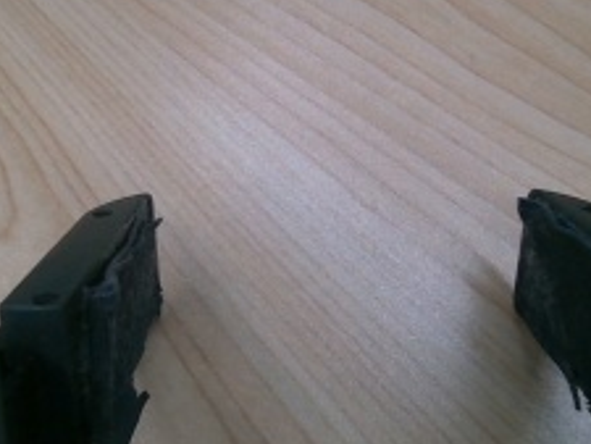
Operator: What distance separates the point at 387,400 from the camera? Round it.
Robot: 0.10 m
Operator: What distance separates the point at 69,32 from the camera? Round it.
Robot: 0.14 m
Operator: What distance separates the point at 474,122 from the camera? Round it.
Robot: 0.13 m
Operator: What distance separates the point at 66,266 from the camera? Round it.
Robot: 0.07 m
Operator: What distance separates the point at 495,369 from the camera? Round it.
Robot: 0.10 m
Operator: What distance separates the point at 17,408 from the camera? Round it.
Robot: 0.06 m
